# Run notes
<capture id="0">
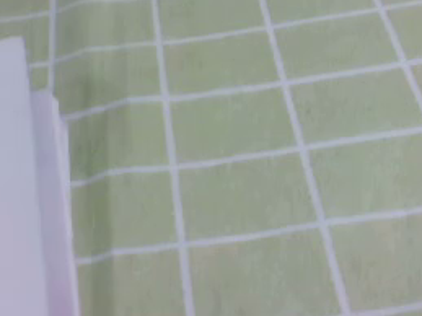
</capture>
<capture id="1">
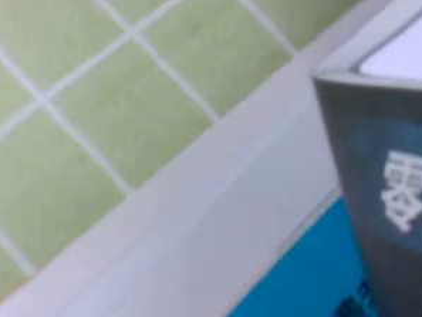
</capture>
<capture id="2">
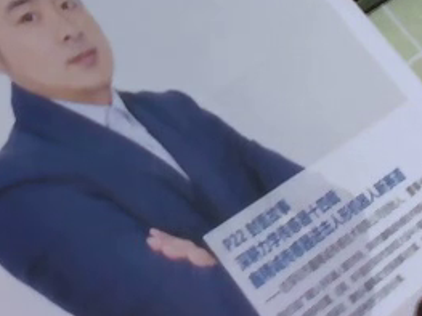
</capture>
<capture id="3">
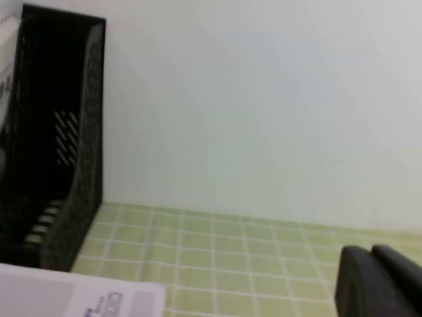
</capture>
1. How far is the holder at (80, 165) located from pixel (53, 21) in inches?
about 7.7 inches
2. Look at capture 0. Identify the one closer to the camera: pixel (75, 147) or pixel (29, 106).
pixel (29, 106)
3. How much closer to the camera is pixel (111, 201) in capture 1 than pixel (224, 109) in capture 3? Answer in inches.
12.0 inches
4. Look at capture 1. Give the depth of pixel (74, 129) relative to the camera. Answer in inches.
about 10.9 inches
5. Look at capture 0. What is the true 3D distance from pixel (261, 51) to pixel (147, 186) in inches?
about 3.5 inches
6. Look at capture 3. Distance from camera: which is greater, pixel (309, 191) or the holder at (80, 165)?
pixel (309, 191)
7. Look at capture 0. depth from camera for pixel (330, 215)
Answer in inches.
about 13.5 inches
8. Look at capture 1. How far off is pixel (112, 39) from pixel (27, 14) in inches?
about 1.2 inches
